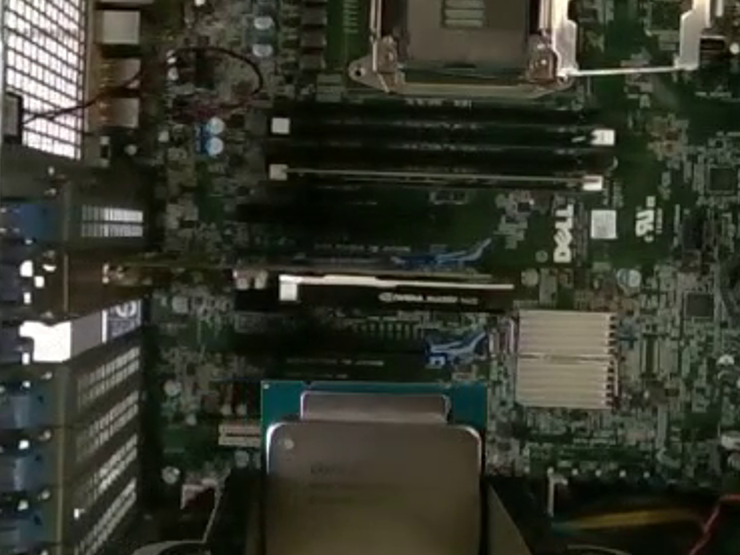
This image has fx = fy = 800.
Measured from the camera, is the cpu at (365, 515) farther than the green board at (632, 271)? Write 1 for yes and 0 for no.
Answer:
0
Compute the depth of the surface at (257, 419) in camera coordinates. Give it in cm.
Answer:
36.4 centimetres
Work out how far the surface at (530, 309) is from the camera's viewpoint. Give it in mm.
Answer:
375 millimetres
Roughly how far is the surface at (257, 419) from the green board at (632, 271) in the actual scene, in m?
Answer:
0.184 metres
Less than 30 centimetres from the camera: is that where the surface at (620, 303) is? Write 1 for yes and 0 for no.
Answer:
0
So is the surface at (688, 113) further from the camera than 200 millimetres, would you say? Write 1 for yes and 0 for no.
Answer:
1
